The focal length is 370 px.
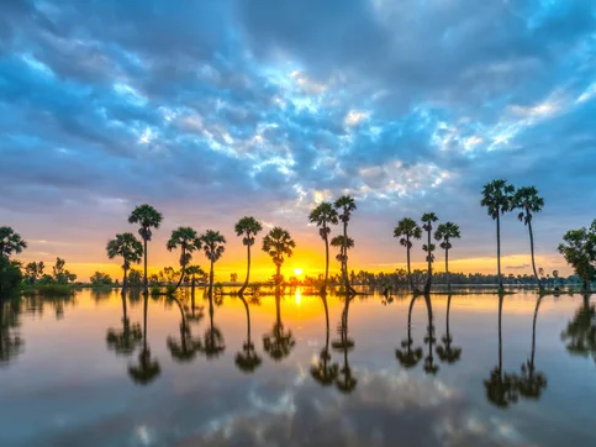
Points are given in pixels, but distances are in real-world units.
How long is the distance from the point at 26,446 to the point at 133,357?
8293 millimetres

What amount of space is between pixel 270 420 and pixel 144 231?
7304 centimetres

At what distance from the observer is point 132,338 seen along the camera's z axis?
19.6m

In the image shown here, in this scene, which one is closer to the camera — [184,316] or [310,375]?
[310,375]

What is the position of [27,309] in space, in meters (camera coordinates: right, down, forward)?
(-29.28, 9.34, 38.41)

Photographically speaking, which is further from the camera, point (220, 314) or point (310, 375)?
point (220, 314)

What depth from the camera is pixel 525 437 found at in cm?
738

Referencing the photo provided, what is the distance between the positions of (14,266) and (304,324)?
181 ft

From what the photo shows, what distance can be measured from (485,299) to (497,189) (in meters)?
26.6

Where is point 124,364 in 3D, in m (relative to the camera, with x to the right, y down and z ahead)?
(-6.59, 5.36, 13.59)

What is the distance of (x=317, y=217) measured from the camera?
2846 inches

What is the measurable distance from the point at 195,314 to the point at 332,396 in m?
25.6

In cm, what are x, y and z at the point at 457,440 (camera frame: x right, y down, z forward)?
(307, 420, 728)

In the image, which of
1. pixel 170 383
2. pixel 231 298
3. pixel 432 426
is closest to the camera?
pixel 432 426

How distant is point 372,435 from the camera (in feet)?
24.3

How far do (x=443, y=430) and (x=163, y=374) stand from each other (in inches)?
345

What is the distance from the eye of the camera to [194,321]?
27488 mm

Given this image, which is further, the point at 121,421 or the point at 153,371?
the point at 153,371

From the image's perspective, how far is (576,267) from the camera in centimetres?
7312

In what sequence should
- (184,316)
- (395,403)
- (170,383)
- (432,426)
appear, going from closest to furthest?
(432,426)
(395,403)
(170,383)
(184,316)

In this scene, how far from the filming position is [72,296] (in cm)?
6985

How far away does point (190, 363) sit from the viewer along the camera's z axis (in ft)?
45.4

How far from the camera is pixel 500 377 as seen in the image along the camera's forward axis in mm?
11977
